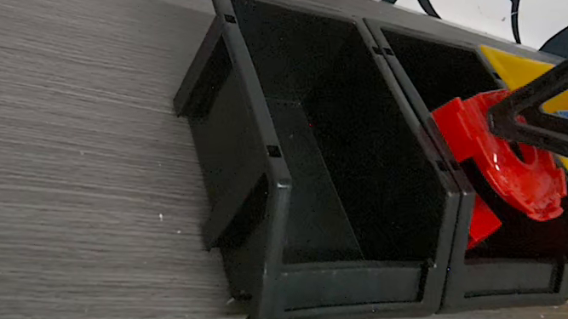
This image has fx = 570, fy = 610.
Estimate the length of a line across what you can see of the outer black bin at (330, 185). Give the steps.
Real size ≈ 18.2 cm
Edges: (284, 1), (353, 315)
Apparent size = √((353 − 284)² + (315 − 1)²) = 321 px
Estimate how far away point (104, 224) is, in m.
0.297
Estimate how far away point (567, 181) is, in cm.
36.0
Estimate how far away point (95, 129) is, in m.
0.338
